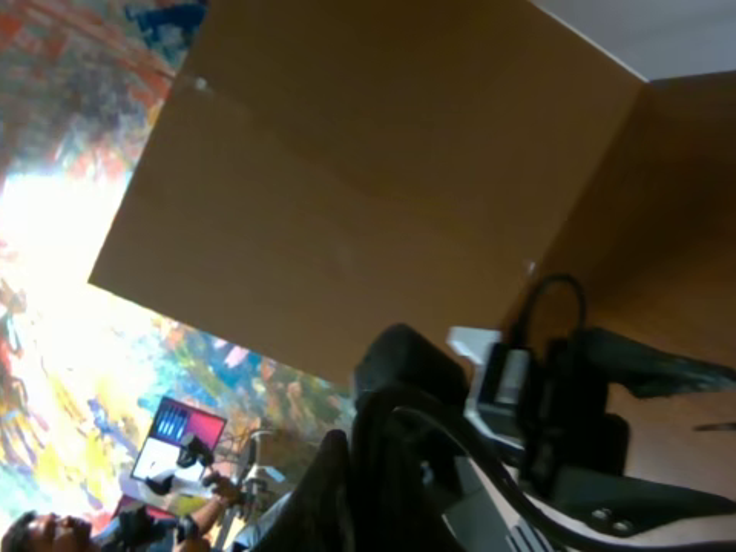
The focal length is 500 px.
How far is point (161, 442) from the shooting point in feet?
7.94

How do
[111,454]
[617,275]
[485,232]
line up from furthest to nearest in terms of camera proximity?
1. [111,454]
2. [485,232]
3. [617,275]

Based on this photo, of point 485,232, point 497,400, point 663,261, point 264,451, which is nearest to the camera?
point 497,400

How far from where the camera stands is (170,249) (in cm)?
88.7

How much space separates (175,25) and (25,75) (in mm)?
651

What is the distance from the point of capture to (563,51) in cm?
90.8

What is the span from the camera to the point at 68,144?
2.13 metres

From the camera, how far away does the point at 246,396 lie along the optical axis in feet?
8.45

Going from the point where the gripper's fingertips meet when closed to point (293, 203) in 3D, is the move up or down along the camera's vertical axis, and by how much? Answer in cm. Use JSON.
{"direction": "up", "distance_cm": 16.6}

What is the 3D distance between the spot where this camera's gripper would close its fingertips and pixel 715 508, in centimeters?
22.7

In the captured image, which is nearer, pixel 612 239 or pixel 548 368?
pixel 548 368

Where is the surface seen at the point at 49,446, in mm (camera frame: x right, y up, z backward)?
(-1596, -858, -2471)

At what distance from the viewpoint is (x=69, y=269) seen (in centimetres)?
226.6

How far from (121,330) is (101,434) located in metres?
0.57

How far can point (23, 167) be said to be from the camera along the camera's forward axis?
83.57 inches

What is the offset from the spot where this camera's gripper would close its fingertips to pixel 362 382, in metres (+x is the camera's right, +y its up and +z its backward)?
(-0.003, -0.042, -0.262)

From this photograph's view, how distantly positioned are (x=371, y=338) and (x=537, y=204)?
42.0 centimetres

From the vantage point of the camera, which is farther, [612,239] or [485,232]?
[485,232]

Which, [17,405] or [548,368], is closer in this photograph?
[548,368]

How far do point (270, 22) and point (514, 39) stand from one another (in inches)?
16.85

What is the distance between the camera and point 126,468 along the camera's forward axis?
8.394 feet

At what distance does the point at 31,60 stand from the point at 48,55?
0.229 feet

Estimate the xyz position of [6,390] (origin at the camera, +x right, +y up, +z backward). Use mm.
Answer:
(-1736, -549, -2366)

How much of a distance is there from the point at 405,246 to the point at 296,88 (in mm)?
345

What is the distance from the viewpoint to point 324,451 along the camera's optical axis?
82 mm

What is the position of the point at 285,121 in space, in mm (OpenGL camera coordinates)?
(-141, 266, -856)

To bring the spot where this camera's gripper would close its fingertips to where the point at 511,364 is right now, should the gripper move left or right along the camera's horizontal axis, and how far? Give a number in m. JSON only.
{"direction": "right", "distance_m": 0.077}
